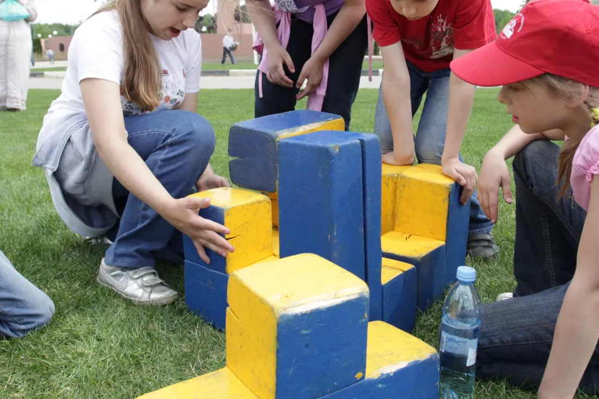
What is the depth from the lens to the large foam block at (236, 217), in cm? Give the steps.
Edges: (184, 238), (274, 238)
Real span across the line of sight ≈ 30.3 cm
Apparent span = 274 - 184 = 90 px
Focal length ≈ 640 px
Distance = focal length · real span / apparent span = 640 · 30.3 / 90 = 215.5 cm
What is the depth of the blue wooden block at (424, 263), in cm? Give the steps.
Edges: (421, 235), (421, 310)
Real span across the line of sight ≈ 27.6 cm
Apparent span = 310 - 235 = 75 px
Distance = focal length · real span / apparent span = 640 · 27.6 / 75 = 235.5 cm
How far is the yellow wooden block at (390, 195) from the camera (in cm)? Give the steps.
Edges: (396, 165), (392, 230)
Real span across the line of sight ≈ 25.9 cm
Apparent span = √((396 - 392)² + (230 - 165)²) = 65 px
Distance = focal length · real span / apparent span = 640 · 25.9 / 65 = 255.0 cm
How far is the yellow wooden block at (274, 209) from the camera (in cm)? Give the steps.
Edges: (270, 192), (278, 227)
Real span across the line of sight ≈ 13.4 cm
Apparent span = √((278 - 270)² + (227 - 192)²) = 36 px
Distance = focal length · real span / apparent span = 640 · 13.4 / 36 = 238.2 cm
